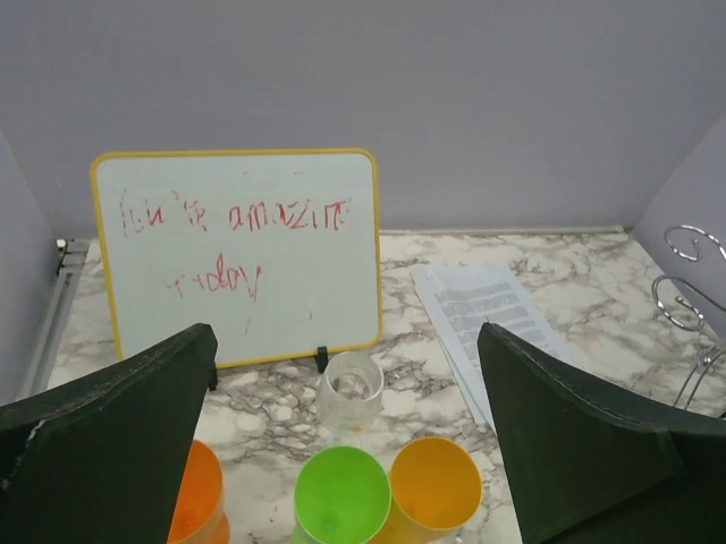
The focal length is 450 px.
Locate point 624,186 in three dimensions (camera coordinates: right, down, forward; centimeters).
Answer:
(54.8, -19.4, 93.7)

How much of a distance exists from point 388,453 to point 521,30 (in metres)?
0.62

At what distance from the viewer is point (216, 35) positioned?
0.55m

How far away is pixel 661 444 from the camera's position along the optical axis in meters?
0.06

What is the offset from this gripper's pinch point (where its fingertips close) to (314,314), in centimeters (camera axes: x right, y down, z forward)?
(-6.5, 3.2, 46.7)

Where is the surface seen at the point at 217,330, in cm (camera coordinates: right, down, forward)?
(-19.5, 6.9, 58.0)

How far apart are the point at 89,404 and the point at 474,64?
70.3 cm

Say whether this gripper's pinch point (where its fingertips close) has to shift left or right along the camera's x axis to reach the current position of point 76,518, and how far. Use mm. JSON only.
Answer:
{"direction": "left", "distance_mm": 45}

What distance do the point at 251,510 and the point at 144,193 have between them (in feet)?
1.28

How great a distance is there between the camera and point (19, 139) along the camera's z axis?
60.1cm

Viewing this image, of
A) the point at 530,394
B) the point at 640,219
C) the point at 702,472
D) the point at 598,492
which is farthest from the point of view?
the point at 640,219

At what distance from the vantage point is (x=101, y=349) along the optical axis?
1.978ft

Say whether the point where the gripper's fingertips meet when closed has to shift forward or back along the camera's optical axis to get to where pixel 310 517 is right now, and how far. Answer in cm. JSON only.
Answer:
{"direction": "forward", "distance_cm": 24.3}

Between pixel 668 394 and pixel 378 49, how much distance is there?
0.70 meters

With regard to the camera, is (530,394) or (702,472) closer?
(702,472)

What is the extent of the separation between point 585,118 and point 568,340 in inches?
15.46

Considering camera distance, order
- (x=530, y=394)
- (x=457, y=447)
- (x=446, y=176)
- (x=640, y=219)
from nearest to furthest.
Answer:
(x=530, y=394), (x=457, y=447), (x=446, y=176), (x=640, y=219)

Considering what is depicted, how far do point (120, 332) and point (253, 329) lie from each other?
16.0cm

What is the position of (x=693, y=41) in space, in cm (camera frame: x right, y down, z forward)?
(52.8, -38.2, 71.1)

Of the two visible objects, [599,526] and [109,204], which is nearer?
[599,526]

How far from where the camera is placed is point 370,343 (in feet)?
2.13

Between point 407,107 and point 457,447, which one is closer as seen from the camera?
point 457,447

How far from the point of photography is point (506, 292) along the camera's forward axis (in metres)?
0.81

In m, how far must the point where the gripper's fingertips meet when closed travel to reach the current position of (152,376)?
0.06

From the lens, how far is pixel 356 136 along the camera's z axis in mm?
709

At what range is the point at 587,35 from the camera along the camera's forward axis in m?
0.67

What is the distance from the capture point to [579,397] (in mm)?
85
